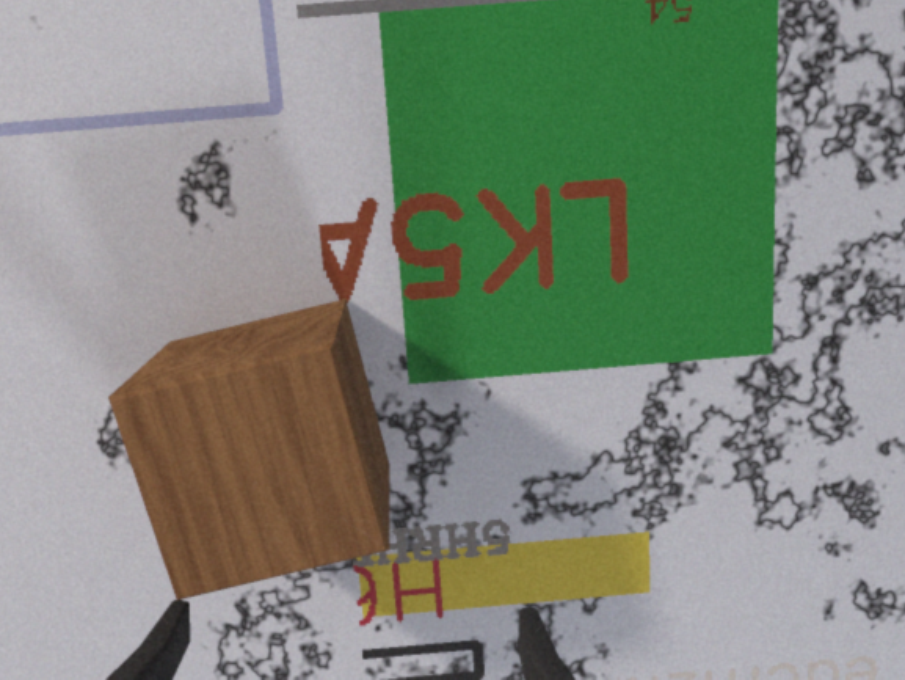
Depth aside, aligning with the block needs a move of 0.8 inches to the left and 1.7 inches up.
From the hand's current position, point 766,349 is to the right.
For the fingers to line up with point 687,244, the hand should shift 3.4 inches to the right.
By my estimate, the block is 6.4 inches from the camera.
